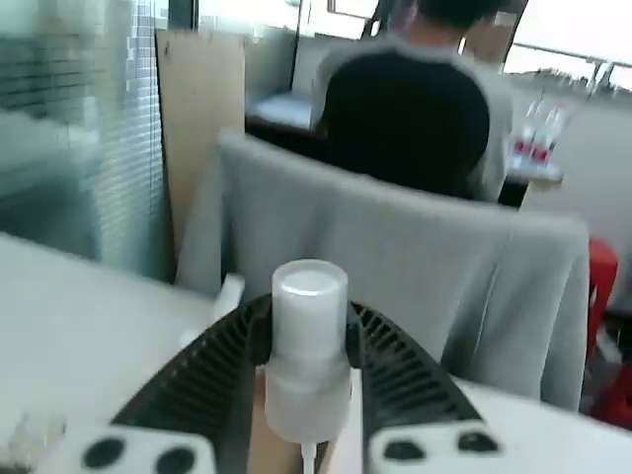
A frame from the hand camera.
Input: How much extra distance from the camera does the surface at (156, 196) have compared with the surface at (26, 231)?
a) 0.325m
b) 0.157m
Output: a)
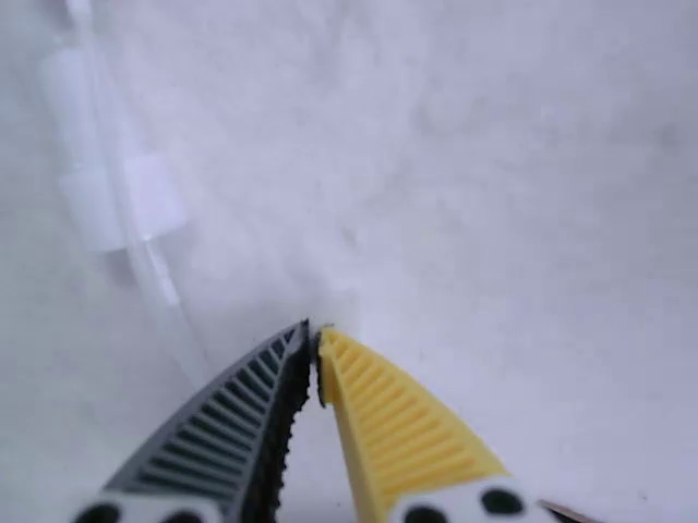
Input: How much extra distance from the camera does the surface at (109, 387) have compared with the surface at (213, 172)?
a) 0.011m
b) 0.005m
c) 0.022m
d) 0.002m
Output: c)
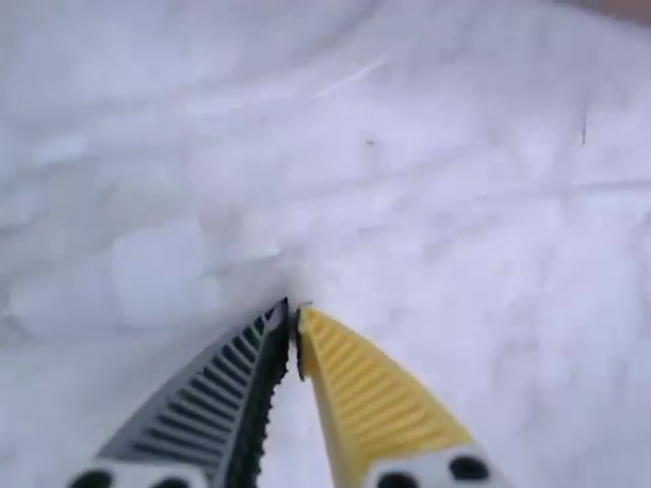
Input: How much extra distance from the camera does the surface at (530, 296) have compared with the surface at (277, 369)?
a) 0.043m
b) 0.030m
Output: b)
